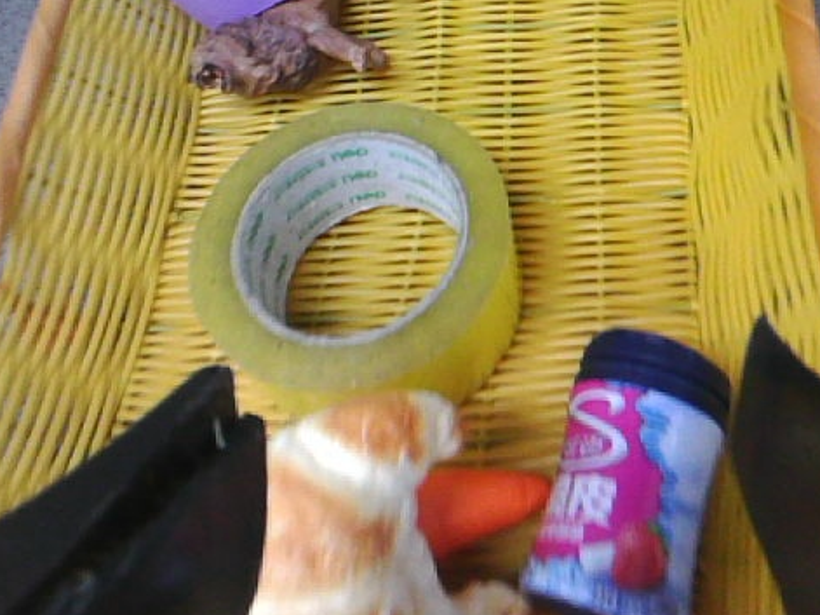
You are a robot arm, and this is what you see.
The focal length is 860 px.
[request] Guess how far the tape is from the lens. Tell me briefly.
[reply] Estimated at 345 millimetres.
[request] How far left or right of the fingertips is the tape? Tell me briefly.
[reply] Close to 51 millimetres left.
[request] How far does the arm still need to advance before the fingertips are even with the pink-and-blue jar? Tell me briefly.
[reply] The pink-and-blue jar: 98 millimetres.
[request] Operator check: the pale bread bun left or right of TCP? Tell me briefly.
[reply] The answer is left.
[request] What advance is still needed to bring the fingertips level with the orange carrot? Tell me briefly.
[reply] Roughly 117 millimetres ahead of the tips.
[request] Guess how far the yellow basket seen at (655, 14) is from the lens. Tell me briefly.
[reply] Estimated at 377 millimetres.
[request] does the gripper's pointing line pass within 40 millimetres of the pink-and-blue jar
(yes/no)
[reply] No.
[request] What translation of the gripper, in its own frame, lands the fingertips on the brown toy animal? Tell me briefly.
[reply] Move 81 millimetres left, 2 millimetres up and 252 millimetres forward.
